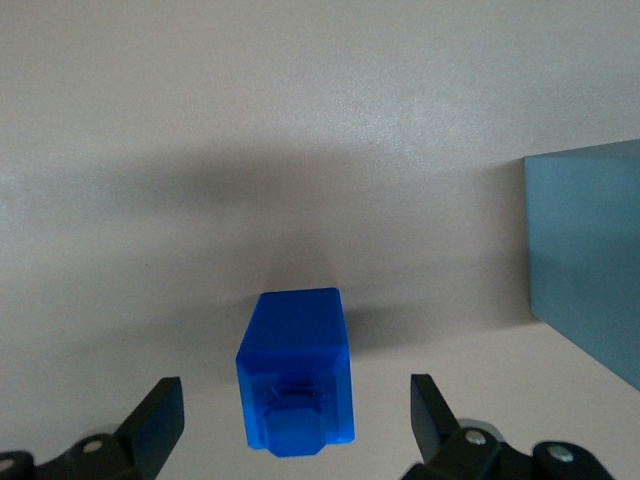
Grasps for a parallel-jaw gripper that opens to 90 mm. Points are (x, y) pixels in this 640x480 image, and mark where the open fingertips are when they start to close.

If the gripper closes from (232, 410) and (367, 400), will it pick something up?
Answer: Yes

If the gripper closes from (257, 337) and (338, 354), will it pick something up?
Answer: No

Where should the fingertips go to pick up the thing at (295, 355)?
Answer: [[222, 378], [373, 371]]

